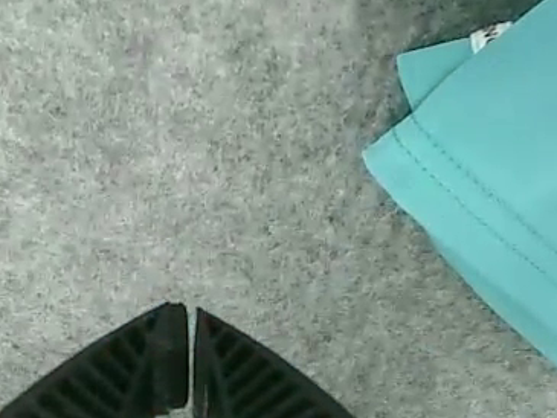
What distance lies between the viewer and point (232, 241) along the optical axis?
8.27 inches

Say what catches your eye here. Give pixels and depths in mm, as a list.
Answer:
- teal shirt (556, 185): 178 mm

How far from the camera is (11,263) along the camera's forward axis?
215 mm

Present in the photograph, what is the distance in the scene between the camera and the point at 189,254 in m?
0.21

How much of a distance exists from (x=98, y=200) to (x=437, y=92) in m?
0.10

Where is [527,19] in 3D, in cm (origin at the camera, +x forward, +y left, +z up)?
(16.2, -5.7, 4.3)

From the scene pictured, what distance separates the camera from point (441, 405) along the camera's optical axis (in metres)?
0.24

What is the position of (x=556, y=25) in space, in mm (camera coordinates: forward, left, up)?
(162, -63, 42)

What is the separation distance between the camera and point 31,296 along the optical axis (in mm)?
221

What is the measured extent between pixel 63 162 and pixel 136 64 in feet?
0.12

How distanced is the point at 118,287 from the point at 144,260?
14mm

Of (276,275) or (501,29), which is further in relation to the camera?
(276,275)

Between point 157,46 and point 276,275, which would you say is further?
point 276,275

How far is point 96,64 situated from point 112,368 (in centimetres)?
10.0

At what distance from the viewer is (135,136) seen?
0.636 feet

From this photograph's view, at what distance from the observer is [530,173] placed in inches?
6.93

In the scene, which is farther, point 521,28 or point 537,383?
point 537,383

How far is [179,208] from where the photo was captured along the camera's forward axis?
8.07 inches
